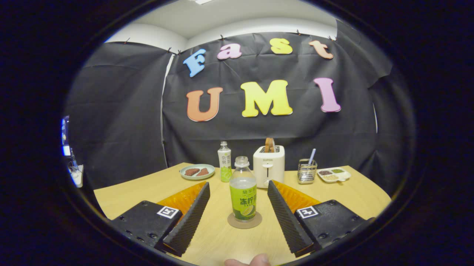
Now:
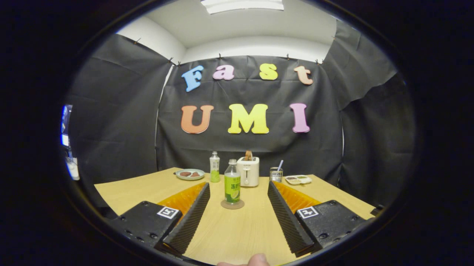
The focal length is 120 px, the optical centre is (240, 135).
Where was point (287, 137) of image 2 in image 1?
[315, 118]
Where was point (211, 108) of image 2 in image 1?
[220, 90]
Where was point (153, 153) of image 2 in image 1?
[160, 149]
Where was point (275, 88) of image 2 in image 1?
[292, 62]
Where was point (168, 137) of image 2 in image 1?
[175, 129]
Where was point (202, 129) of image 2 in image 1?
[211, 115]
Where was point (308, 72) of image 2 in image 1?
[325, 47]
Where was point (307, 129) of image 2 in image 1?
[338, 108]
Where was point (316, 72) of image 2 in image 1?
[333, 47]
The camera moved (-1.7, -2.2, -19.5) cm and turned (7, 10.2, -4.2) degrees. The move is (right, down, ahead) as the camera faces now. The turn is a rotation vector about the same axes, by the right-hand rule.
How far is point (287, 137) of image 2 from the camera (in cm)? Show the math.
Same point in image 1: (315, 118)
Lens distortion: too large to triangulate
Depth by eye ≈ 92.6 cm
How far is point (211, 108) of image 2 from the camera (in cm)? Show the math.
Same point in image 1: (220, 90)
Lens distortion: too large to triangulate
Depth by eye ≈ 103.2 cm
